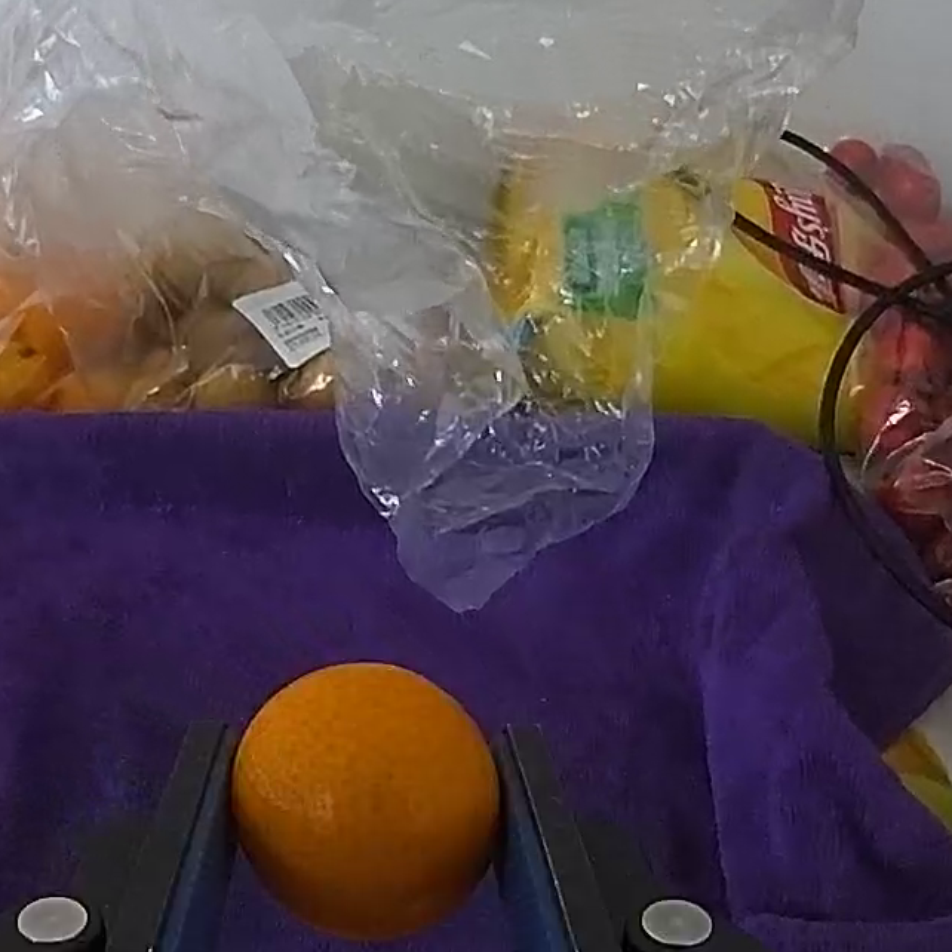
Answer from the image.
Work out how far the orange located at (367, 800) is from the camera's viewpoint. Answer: About 3.8in
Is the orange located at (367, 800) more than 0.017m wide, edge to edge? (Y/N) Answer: Y
